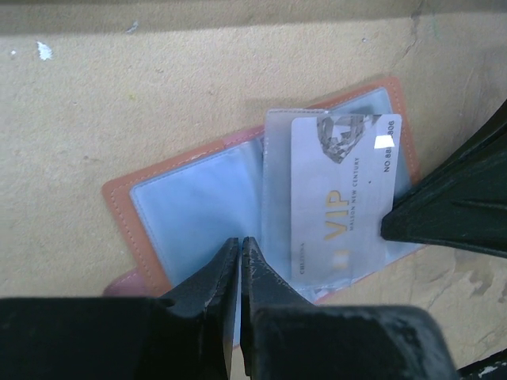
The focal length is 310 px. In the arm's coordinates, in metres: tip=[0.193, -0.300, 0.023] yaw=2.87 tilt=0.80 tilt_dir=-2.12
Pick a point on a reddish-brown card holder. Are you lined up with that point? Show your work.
Reddish-brown card holder: pixel (120, 203)
Spot straight below the gripper: (235, 239)
Offset right in the image ≈ -0.054 m
Offset up in the image ≈ 0.020 m
Image right, in the arm's axes = (cos(yaw), sin(yaw)) = (cos(2.87), sin(2.87)) = (-0.963, 0.268)
Image up, in the arm's axes = (-sin(yaw), cos(yaw)) = (-0.268, -0.963)
Move = offset right × image right + offset up × image up = -0.054 × (-0.963, 0.268) + 0.020 × (-0.268, -0.963) = (0.047, -0.034) m
New position = tip + move = (0.193, -0.300) + (0.047, -0.034) = (0.240, -0.334) m
Distance to move = √(0.047² + (-0.034)²) = 0.058 m
Lined up (within 0.02 m)? 0.058 ≥ 0.02, so no
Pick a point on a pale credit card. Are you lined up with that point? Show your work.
Pale credit card: pixel (344, 190)
Spot straight below the gripper: (235, 239)
Offset right in the image ≈ 0.050 m
Offset up in the image ≈ 0.025 m
Image right, in the arm's axes = (cos(yaw), sin(yaw)) = (cos(2.87), sin(2.87)) = (-0.963, 0.268)
Image up, in the arm's axes = (-sin(yaw), cos(yaw)) = (-0.268, -0.963)
Move = offset right × image right + offset up × image up = 0.050 × (-0.963, 0.268) + 0.025 × (-0.268, -0.963) = (-0.055, -0.011) m
New position = tip + move = (0.193, -0.300) + (-0.055, -0.011) = (0.138, -0.311) m
Distance to move = √((-0.055)² + (-0.011)²) = 0.056 m
Lined up (within 0.02 m)? 0.056 ≥ 0.02, so no
